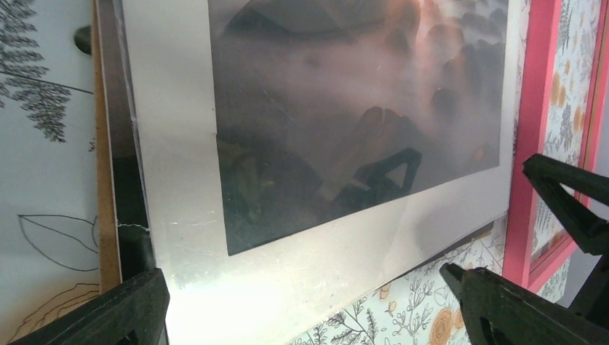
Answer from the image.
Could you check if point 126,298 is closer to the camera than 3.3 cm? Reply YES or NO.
NO
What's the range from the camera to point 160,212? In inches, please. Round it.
4 in.
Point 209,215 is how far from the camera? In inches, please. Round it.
Approximately 4 in.
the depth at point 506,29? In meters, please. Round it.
Around 0.26 m.
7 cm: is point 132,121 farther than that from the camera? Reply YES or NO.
YES
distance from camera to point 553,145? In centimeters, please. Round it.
That's 41 cm.
